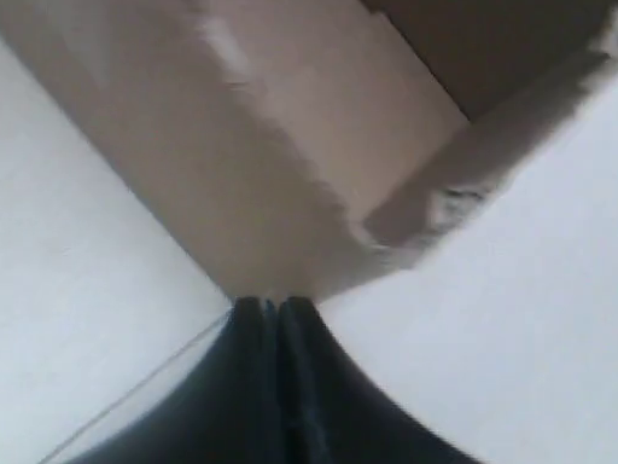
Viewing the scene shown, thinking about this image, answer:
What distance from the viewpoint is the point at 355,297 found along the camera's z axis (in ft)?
1.173

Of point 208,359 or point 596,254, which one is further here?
point 596,254

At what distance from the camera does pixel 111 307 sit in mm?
319

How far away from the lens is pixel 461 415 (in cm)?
35.7

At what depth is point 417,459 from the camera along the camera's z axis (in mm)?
66

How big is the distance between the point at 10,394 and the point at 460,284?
26.3cm

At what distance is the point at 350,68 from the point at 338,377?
33.4 centimetres

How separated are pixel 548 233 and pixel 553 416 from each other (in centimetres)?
11.7

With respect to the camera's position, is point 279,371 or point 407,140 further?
point 407,140

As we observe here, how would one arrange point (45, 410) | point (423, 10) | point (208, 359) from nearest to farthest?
point (208, 359) < point (45, 410) < point (423, 10)

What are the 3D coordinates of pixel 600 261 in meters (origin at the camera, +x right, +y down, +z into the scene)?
(0.197, 0.020, 0.417)

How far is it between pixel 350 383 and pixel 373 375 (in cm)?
27.1

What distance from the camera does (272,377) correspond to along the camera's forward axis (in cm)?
10.5

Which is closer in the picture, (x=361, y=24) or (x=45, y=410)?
(x=45, y=410)

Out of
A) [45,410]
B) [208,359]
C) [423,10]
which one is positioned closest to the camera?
[208,359]

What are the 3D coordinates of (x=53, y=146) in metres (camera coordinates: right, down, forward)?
(-0.147, -0.049, 0.335)

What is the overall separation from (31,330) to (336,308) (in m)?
0.166

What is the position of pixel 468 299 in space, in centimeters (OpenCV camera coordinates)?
(10.0, 4.2, 38.0)

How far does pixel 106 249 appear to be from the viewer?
1.068ft

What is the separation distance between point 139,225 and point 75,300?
5.3cm

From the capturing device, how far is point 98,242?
0.326m

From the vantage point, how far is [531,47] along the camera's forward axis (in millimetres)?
323

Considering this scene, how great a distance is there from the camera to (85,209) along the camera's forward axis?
329 mm
